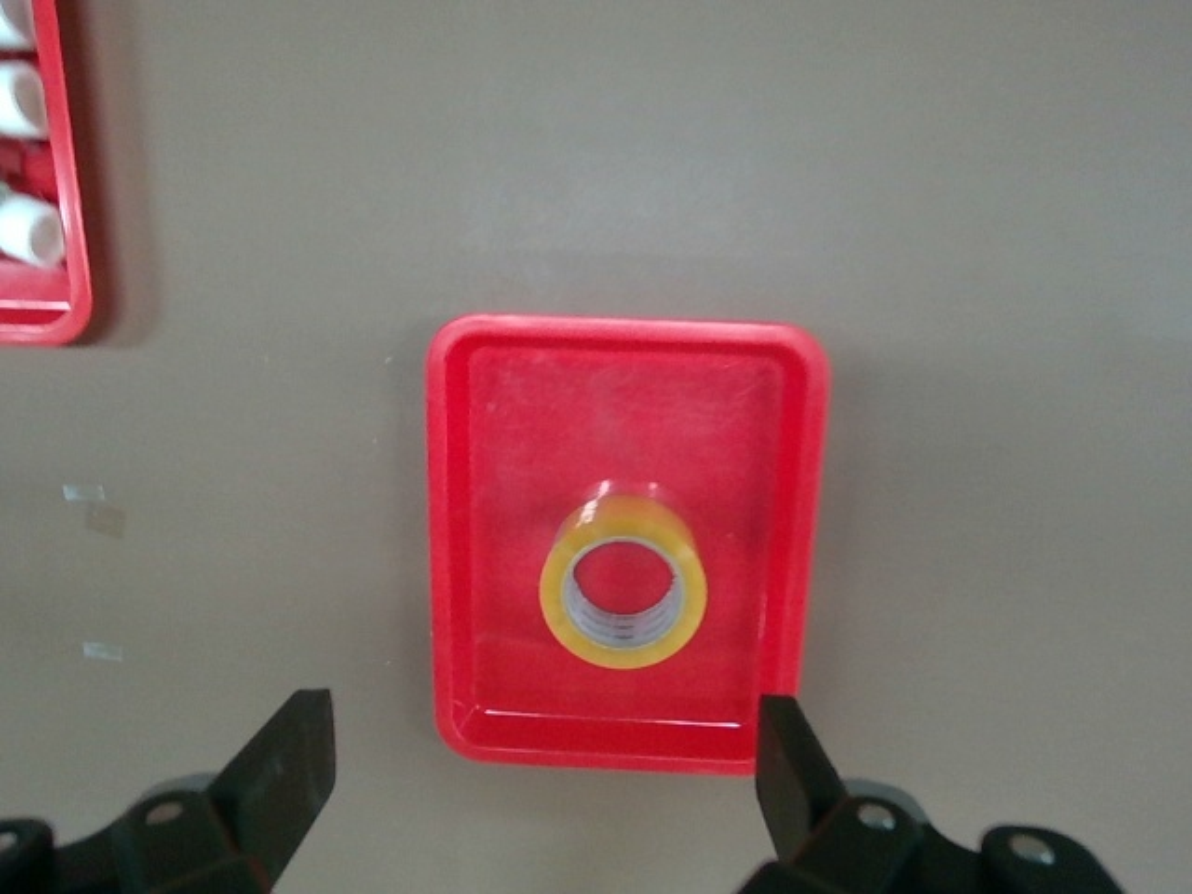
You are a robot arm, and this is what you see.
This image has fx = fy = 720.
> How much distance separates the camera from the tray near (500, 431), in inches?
Maybe 20.1 inches.
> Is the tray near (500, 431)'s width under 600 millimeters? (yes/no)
yes
